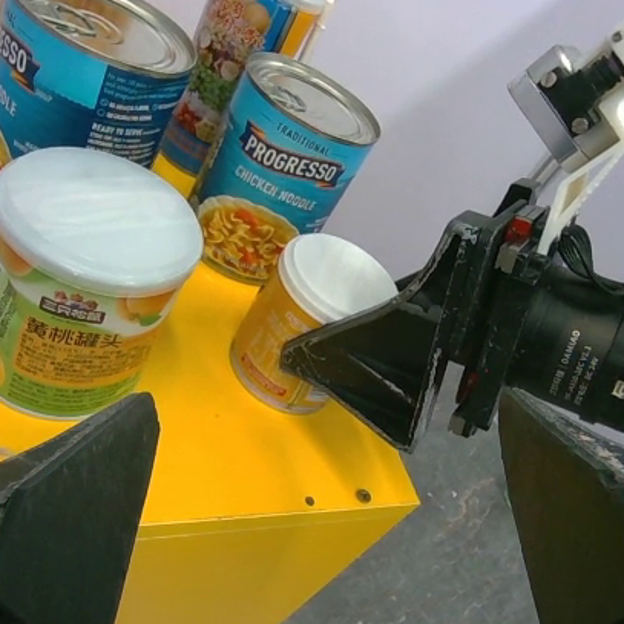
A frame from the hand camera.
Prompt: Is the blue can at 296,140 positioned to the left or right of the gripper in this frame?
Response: left

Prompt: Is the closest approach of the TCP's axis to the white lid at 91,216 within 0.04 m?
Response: no

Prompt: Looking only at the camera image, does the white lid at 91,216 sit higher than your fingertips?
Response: yes

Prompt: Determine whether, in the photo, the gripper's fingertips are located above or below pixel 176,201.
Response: below

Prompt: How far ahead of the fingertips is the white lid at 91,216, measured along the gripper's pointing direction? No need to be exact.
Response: 0.09 m

